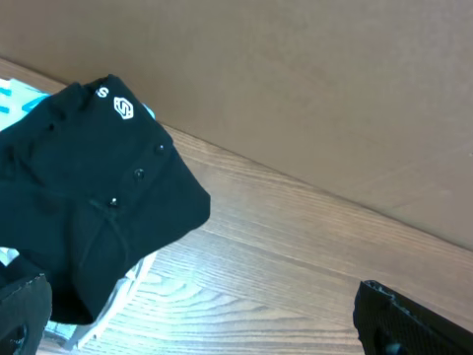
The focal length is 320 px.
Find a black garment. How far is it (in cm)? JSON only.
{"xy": [81, 193], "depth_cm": 29.4}
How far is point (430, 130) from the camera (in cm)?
45.2
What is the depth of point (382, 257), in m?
0.671
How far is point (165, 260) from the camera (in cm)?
48.9
